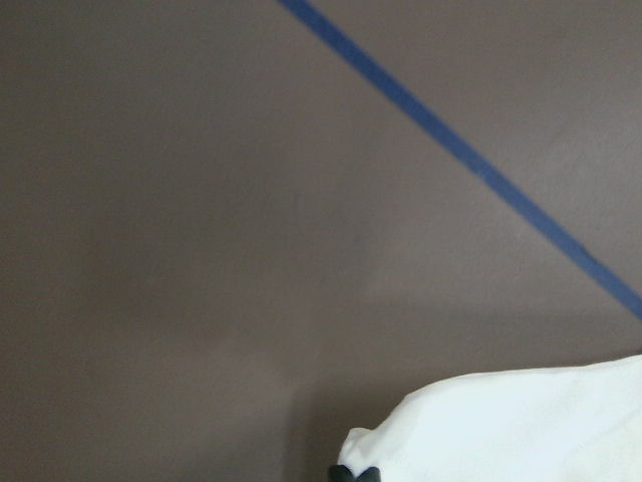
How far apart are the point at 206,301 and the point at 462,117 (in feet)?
0.498

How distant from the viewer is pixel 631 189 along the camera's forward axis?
0.793 ft

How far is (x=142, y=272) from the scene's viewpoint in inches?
8.11

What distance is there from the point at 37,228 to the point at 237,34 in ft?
0.406

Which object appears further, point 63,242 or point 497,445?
point 497,445

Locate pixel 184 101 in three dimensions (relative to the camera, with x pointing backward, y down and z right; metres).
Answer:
(-0.211, -0.064, -0.062)

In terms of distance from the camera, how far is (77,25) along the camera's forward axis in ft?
0.676

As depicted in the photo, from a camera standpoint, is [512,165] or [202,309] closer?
[202,309]

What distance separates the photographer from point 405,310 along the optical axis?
0.723 feet

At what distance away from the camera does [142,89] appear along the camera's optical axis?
20.8 cm

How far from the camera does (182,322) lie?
0.682 feet

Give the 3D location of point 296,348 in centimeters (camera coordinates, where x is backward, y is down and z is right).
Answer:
(-21.2, 4.8, -1.1)

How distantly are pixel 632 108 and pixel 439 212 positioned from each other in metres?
0.125

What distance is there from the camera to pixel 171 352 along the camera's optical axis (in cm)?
20.7

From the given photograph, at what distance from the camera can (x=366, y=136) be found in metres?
0.224

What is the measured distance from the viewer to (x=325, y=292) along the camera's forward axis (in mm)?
215

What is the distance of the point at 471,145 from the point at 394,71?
5.2cm

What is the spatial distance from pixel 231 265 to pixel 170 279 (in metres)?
0.028

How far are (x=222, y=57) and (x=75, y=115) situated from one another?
6.9 centimetres

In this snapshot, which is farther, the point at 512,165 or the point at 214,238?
the point at 512,165

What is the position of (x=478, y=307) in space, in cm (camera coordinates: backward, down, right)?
(-22.9, 3.2, 7.8)
